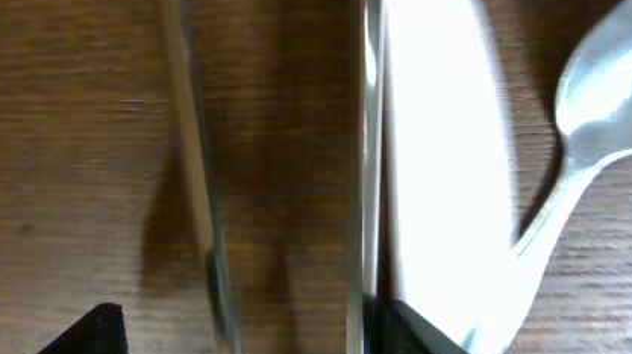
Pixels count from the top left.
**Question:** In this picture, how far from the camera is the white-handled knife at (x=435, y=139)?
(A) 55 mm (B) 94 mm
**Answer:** B

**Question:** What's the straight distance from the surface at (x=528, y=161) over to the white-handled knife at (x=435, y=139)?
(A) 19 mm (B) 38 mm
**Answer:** A

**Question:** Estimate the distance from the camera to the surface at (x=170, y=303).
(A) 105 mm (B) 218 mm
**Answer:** A

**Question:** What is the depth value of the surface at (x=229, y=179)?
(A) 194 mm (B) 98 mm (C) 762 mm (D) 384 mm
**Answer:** B

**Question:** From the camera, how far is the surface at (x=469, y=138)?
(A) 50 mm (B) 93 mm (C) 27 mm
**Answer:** B

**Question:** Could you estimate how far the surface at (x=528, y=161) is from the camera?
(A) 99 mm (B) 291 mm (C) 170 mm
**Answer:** A

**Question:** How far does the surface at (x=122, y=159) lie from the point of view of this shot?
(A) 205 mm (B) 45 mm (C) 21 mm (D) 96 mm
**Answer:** D

